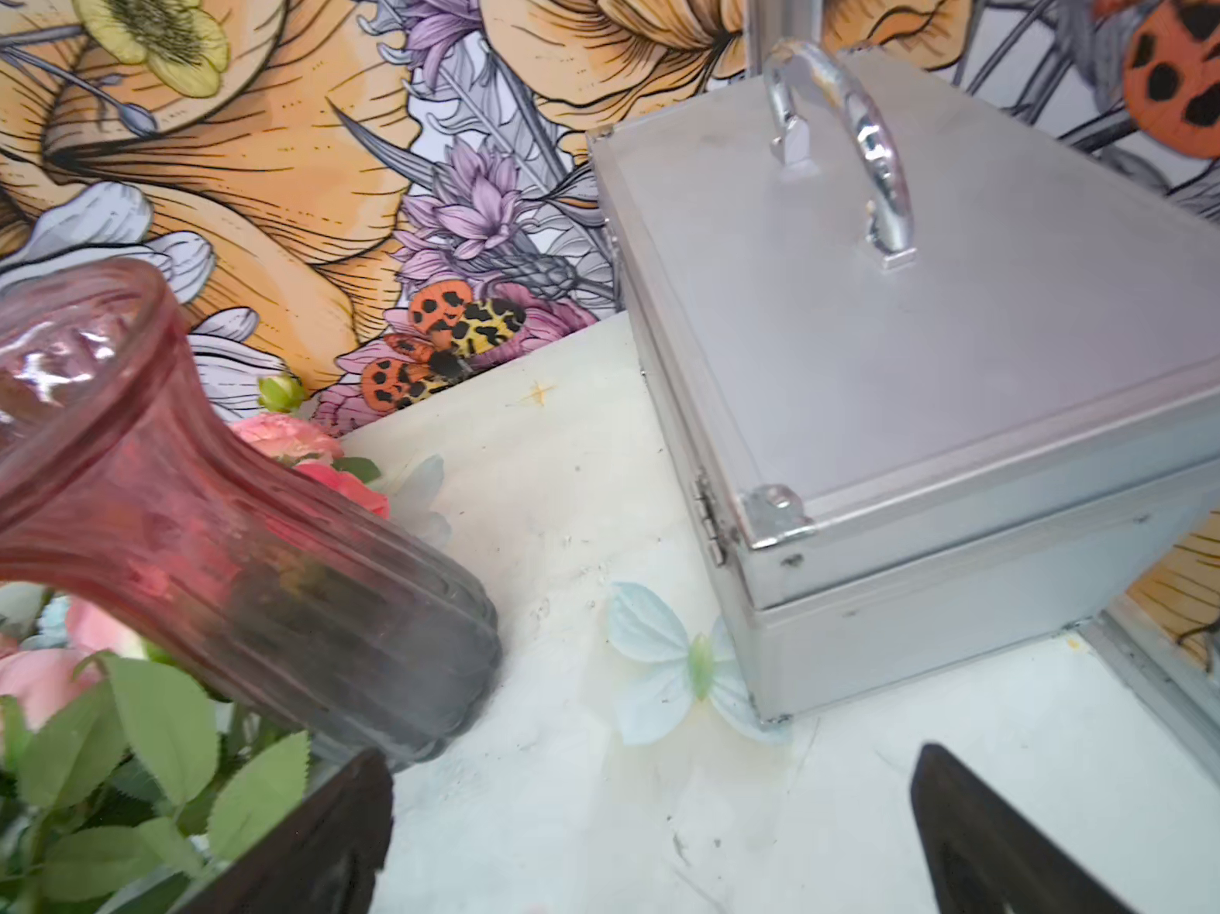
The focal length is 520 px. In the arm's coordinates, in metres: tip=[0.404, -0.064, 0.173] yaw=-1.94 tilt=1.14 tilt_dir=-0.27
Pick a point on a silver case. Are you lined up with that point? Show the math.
Silver case: at (964, 372)
Where the gripper would land if lowered vertically: (733, 849)
Offset right in the image ≈ 0.084 m
Offset up in the image ≈ 0.088 m
Image right, in the arm's axes = (cos(yaw), sin(yaw)) = (cos(-1.94), sin(-1.94)) = (-0.361, -0.933)
Image up, in the arm's axes = (-sin(yaw), cos(yaw)) = (0.933, -0.361)
Move = offset right × image right + offset up × image up = 0.084 × (-0.361, -0.933) + 0.088 × (0.933, -0.361) = (0.052, -0.110) m
Target = tip + move = (0.404, -0.064) + (0.052, -0.110) = (0.456, -0.174) m
Distance to move = √(0.052² + (-0.110)²) = 0.122 m
Lined up (within 0.02 m)? 0.122 ≥ 0.02, so no
